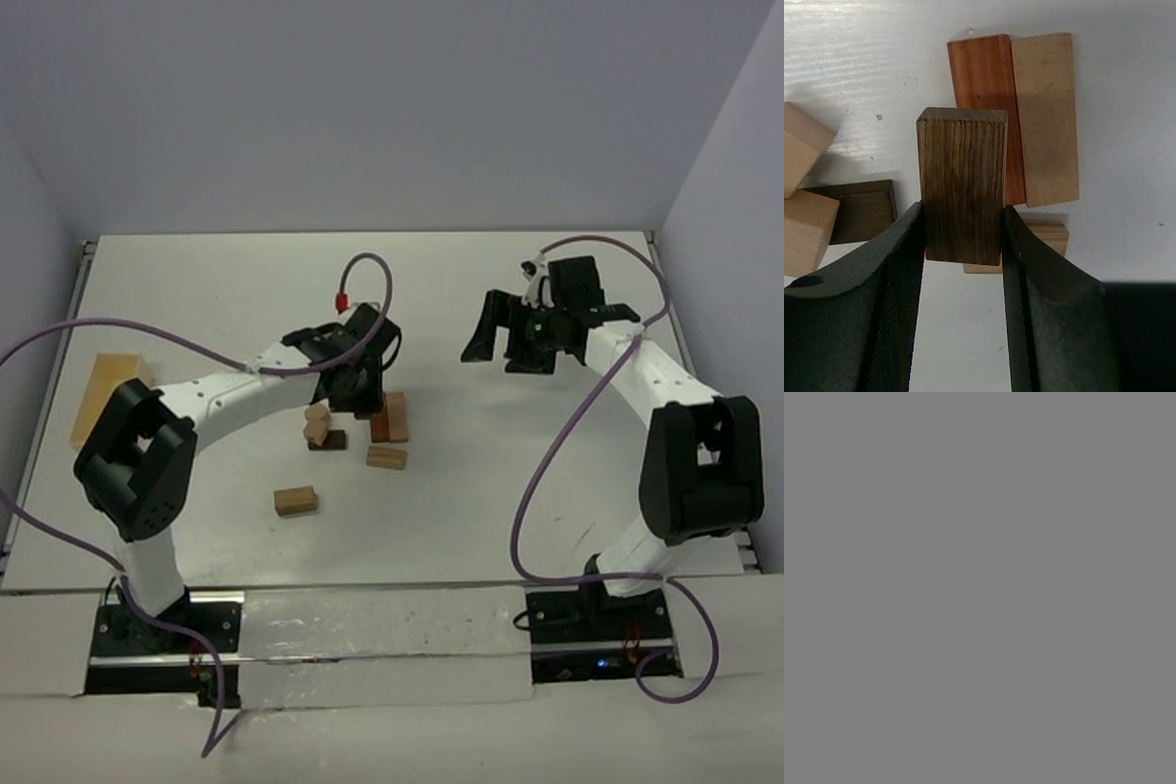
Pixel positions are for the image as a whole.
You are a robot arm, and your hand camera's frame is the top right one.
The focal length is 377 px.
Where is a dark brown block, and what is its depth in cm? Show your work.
Pixel: (962, 181)
Opposite edges: (921, 184), (1003, 188)
Apparent span = √((1003 - 921)² + (188 - 184)²) = 82 px
True span ≈ 2.9 cm
Depth = focal length × true span / apparent span = 377 × 2.9 / 82 = 13.3 cm
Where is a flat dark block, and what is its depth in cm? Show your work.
Pixel: (866, 209)
Opposite edges: (848, 184), (856, 241)
Apparent span = √((856 - 848)² + (241 - 184)²) = 58 px
True span ≈ 3.1 cm
Depth = focal length × true span / apparent span = 377 × 3.1 / 58 = 20.2 cm
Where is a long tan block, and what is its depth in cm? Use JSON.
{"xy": [1046, 118], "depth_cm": 18.9}
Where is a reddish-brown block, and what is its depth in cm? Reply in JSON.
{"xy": [980, 75], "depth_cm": 17.9}
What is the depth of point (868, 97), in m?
0.19
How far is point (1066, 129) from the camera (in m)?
0.19
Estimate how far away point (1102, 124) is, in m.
0.21
